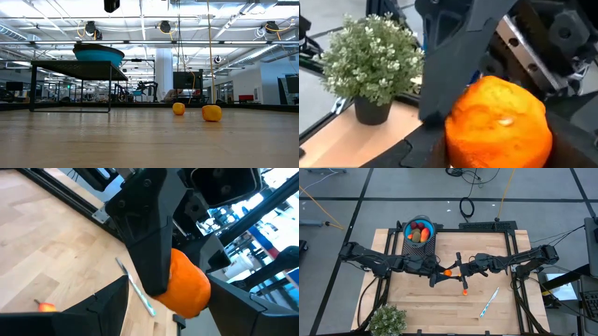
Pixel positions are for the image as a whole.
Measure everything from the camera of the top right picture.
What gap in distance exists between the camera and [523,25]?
0.464 feet

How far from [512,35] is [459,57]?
6.0cm

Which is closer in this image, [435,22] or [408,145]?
[408,145]

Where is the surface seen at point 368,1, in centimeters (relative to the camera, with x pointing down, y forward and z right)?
(-17.1, 52.3, -16.3)

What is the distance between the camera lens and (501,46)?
154 millimetres

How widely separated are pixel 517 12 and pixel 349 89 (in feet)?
1.151

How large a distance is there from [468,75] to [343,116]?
506 mm

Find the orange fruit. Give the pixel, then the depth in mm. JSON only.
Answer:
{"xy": [500, 139], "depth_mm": 79}

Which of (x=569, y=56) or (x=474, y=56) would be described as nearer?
(x=474, y=56)

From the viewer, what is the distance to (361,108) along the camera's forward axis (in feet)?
1.679

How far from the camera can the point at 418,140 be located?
0.245 ft

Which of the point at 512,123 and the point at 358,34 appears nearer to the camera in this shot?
the point at 512,123

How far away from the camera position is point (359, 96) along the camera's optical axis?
494 millimetres

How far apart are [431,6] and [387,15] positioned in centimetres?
40.5

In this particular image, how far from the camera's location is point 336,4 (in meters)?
3.650

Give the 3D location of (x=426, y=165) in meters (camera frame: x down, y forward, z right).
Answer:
(0.020, 0.064, -0.005)

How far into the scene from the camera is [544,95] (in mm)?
159

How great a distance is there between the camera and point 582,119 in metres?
0.127
